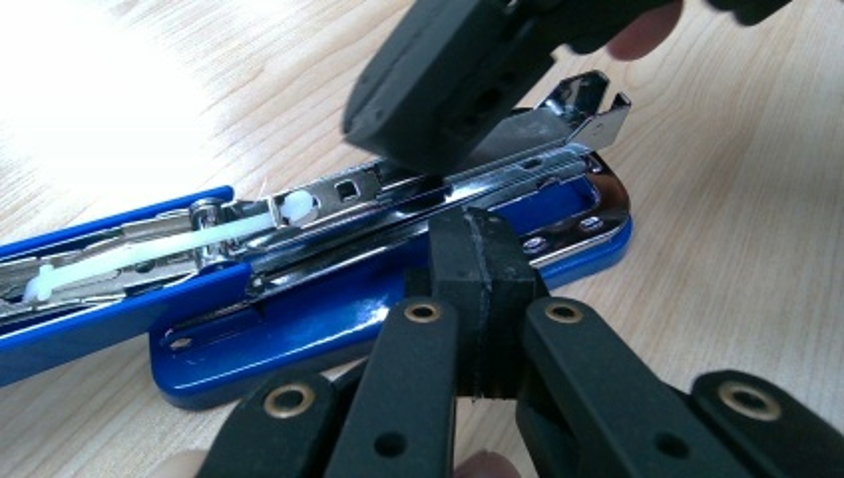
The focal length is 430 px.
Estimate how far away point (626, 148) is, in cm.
15.4
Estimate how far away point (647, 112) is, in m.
0.165
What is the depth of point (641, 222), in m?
0.136
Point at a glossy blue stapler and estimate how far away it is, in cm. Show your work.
Location: (255, 283)
Edge pixels: (298, 188), (348, 358)
Apparent span = sqrt((348 - 298)^2 + (358 - 188)^2) = 177 px
Physical span: about 4.3 cm
Depth = focal length * physical span / apparent span = 430 * 4.3 / 177 = 10.4 cm
